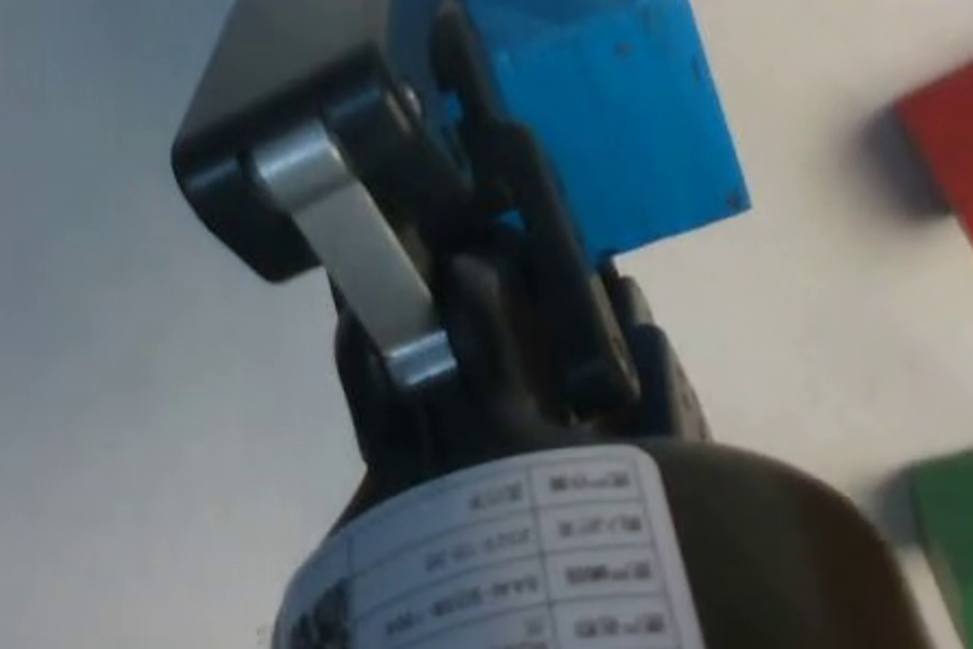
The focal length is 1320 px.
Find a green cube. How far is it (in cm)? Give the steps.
Location: (958, 491)
Endpoints: (958, 456), (958, 628)
Apparent span = 628 - 456 = 172 px
True span: about 5.5 cm
Distance = focal length * true span / apparent span = 1320 * 5.5 / 172 = 42.2 cm
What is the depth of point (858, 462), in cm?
44.4
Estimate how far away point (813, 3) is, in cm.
32.7
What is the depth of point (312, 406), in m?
0.423
